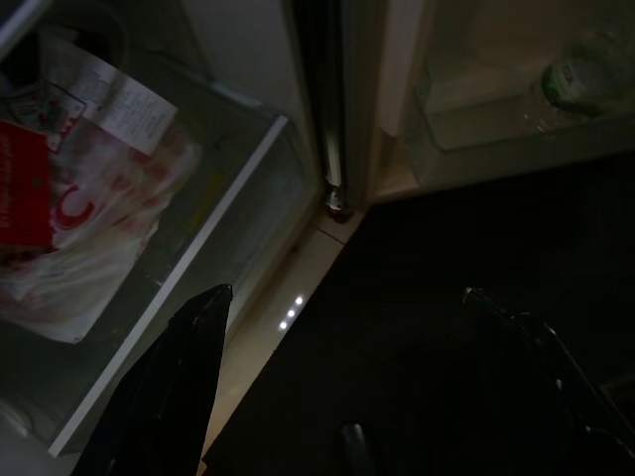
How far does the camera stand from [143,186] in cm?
40.9

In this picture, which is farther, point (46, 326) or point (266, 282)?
point (266, 282)

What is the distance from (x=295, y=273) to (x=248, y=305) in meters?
0.11

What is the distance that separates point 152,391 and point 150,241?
42.0 centimetres

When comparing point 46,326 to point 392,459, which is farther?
point 392,459

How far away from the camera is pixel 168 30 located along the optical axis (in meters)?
0.45

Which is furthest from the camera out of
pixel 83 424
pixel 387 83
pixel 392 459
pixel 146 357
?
pixel 392 459

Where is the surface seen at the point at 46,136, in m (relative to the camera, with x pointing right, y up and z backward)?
(-0.252, 0.090, -0.369)

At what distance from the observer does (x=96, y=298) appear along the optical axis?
409 mm

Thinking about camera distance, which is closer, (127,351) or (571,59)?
(571,59)

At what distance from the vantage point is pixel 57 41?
1.235 ft

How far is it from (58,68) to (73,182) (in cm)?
11.7

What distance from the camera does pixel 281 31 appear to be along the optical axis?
13.75 inches

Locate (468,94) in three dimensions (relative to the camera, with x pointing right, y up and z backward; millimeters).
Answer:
(156, 148, -427)

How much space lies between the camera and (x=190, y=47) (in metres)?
0.45

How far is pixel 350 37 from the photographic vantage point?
31.7cm

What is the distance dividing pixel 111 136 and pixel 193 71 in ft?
0.57

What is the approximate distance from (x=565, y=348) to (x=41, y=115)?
1.533 feet

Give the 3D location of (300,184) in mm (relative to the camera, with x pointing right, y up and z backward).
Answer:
(-36, 85, -695)

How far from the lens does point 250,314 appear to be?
0.75m

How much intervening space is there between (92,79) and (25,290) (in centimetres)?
20.2

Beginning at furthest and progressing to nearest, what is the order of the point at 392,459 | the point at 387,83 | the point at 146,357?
the point at 392,459
the point at 387,83
the point at 146,357

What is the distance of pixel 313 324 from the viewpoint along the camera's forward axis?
74.2 cm
